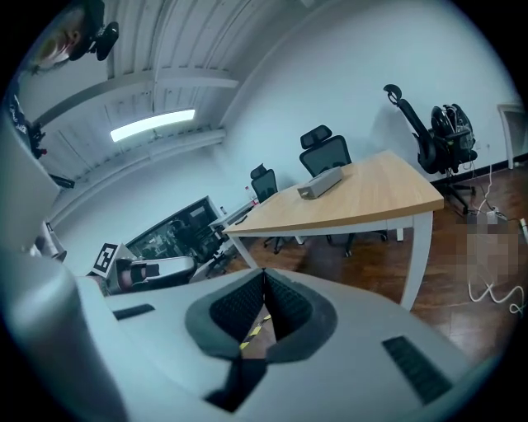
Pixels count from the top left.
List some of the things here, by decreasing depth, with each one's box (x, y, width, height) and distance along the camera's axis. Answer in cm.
1. black office chair: [250, 164, 32, 91]; 198.8 cm
2. black office chair: [299, 125, 89, 132]; 119.9 cm
3. gray rectangular box: [297, 167, 46, 32]; 55.9 cm

